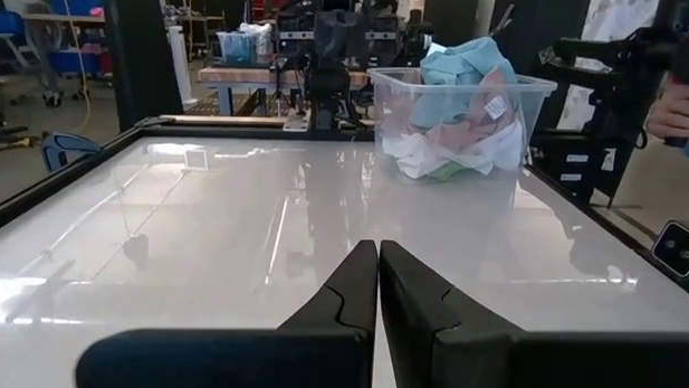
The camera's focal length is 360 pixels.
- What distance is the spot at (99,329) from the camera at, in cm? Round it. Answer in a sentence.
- The spot at (99,329) appears at a camera distance of 29 cm.
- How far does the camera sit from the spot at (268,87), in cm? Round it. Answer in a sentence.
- From the lens, the spot at (268,87) is about 176 cm away.
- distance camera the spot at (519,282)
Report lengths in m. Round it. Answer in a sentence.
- Seen from the camera, the spot at (519,282) lies at a depth of 0.35 m.
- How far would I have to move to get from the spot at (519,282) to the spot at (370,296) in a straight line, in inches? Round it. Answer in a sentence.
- The estimated distance from the spot at (370,296) to the spot at (519,282) is 13 in.
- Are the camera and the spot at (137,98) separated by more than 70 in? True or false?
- true
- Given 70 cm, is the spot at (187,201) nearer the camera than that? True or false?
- true
